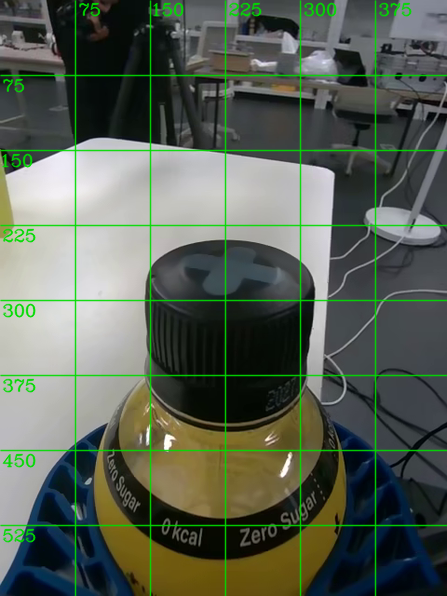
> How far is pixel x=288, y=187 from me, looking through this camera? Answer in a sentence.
The distance between the lens and pixel x=288, y=187 is 0.72 metres.
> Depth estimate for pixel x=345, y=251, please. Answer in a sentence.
The camera sees pixel x=345, y=251 at a depth of 2.07 metres.
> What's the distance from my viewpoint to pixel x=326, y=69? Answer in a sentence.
The estimated depth of pixel x=326, y=69 from the camera is 2.32 metres.
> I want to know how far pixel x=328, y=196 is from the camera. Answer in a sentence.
Looking through the camera, pixel x=328, y=196 is about 0.69 metres away.
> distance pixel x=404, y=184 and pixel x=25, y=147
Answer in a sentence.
The real-world distance between pixel x=404, y=184 and pixel x=25, y=147 is approximately 3.27 metres.
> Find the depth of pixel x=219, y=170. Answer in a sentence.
The camera's distance to pixel x=219, y=170 comes out to 0.77 metres.
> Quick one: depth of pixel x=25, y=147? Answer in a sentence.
The depth at pixel x=25, y=147 is 3.19 metres.
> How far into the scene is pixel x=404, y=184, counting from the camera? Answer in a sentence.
The depth at pixel x=404, y=184 is 3.01 metres.
